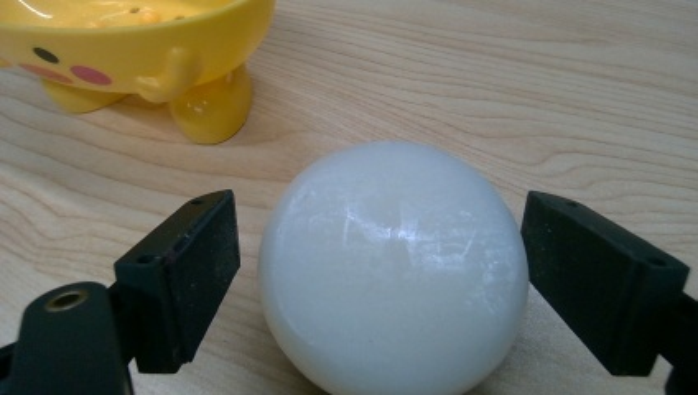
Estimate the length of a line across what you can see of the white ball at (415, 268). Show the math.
Physical span: about 5.5 cm
Edge pixels: (259, 268), (525, 268)
Span in the image = 525 - 259 = 266 px
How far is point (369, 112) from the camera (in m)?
0.147
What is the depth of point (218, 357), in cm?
10.6
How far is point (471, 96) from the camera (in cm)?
15.0
